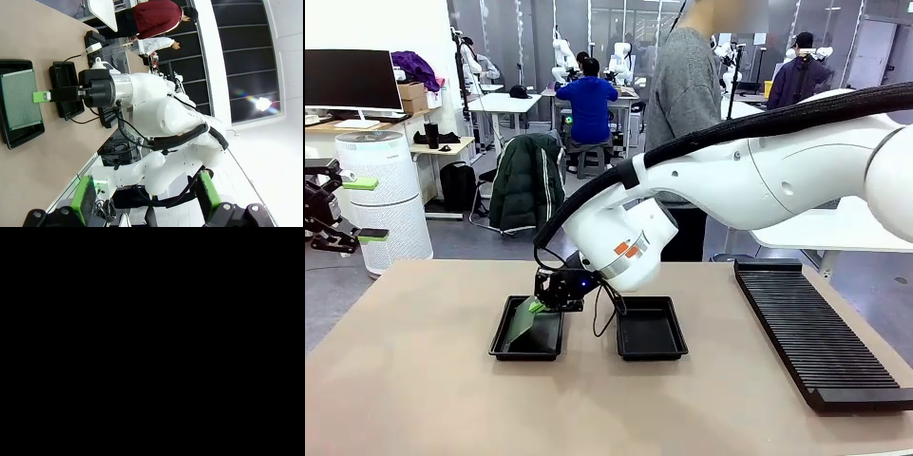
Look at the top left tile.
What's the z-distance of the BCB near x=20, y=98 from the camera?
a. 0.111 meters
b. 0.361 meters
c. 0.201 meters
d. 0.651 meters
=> b
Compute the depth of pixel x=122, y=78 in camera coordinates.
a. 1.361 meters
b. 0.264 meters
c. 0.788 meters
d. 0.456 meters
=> d
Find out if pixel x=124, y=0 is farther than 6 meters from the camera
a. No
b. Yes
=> a
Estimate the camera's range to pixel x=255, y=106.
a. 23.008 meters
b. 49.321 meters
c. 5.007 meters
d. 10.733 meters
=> c
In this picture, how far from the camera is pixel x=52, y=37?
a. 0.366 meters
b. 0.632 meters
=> b
